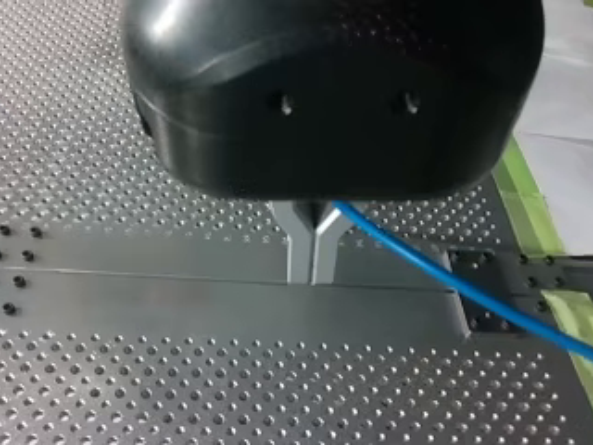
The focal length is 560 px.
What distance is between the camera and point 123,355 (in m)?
0.471

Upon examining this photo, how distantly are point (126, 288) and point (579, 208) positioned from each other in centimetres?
51.6

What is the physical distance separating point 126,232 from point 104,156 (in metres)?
0.119

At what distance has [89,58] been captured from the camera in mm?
758

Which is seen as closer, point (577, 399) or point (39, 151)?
point (577, 399)

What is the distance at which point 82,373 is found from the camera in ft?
1.493

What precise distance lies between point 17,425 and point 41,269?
5.95 inches

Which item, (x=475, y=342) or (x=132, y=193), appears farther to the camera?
(x=132, y=193)

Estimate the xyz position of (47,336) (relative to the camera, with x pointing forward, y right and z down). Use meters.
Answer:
(0.476, -0.215, 0.098)

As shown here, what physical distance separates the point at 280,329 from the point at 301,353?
30 millimetres

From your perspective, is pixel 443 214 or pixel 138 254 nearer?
pixel 138 254

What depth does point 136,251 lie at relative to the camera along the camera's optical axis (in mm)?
548

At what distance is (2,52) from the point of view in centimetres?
74.2

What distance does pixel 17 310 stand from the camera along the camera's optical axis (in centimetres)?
48.7

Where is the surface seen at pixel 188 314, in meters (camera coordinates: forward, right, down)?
(0.507, -0.099, 0.084)

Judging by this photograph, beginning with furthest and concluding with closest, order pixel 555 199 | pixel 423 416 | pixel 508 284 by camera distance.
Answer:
pixel 555 199
pixel 508 284
pixel 423 416

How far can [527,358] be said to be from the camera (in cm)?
52.1

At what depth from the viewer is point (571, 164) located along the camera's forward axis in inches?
28.78

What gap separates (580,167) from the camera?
0.728m

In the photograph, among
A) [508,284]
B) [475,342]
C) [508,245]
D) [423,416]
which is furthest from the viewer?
[508,245]

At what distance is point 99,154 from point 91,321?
22.4 cm

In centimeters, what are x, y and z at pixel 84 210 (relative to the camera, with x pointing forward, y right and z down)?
(57.5, -21.9, -1.3)

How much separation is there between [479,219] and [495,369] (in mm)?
189
